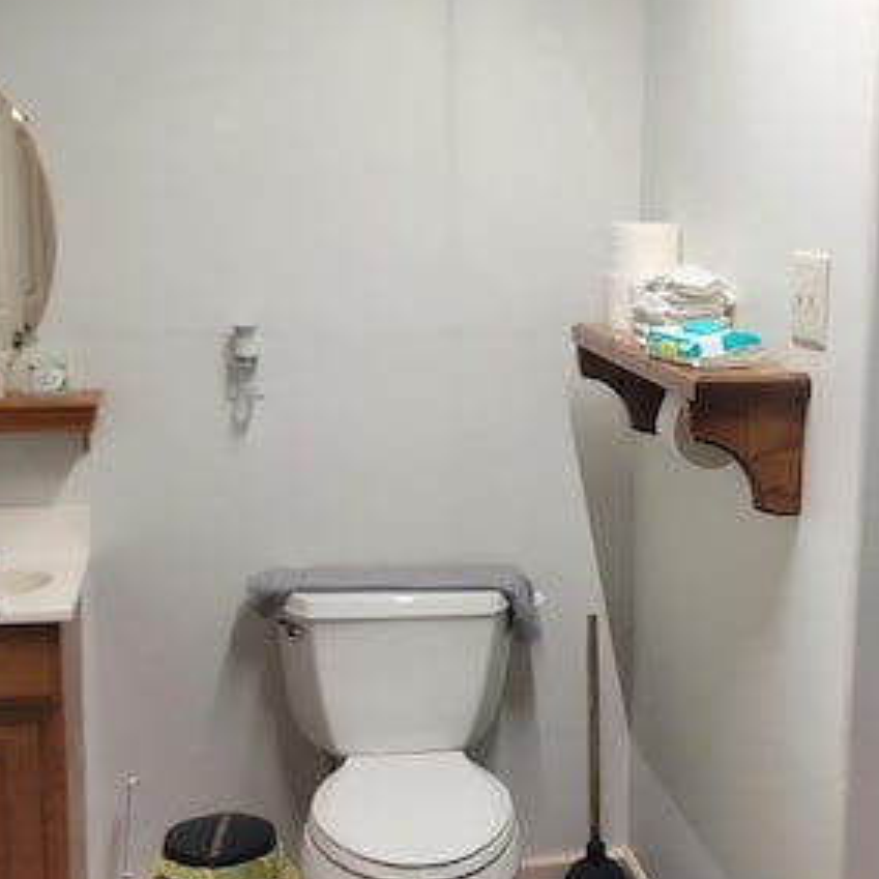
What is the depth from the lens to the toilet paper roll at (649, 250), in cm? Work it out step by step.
Edge pixels: (610, 250), (680, 250)
True span across the view: about 13.2 cm
Span in the image = 680 - 610 = 70 px
Focal length: about 1420 px
Distance from the camera = focal length * true span / span in the image = 1420 * 13.2 / 70 = 267.8 cm
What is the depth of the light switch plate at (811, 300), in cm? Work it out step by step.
Edge pixels: (813, 251), (809, 349)
True span across the view: about 14.4 cm
Span in the image = sqrt((813 - 809)^2 + (349 - 251)^2) = 98 px
Distance from the camera = focal length * true span / span in the image = 1420 * 14.4 / 98 = 208.7 cm
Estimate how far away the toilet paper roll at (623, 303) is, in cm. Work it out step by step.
Edge pixels: (625, 273), (615, 331)
True span across the view: about 11.1 cm
Span in the image = sqrt((625 - 615)^2 + (331 - 273)^2) = 59 px
Distance from the camera = focal length * true span / span in the image = 1420 * 11.1 / 59 = 267.2 cm
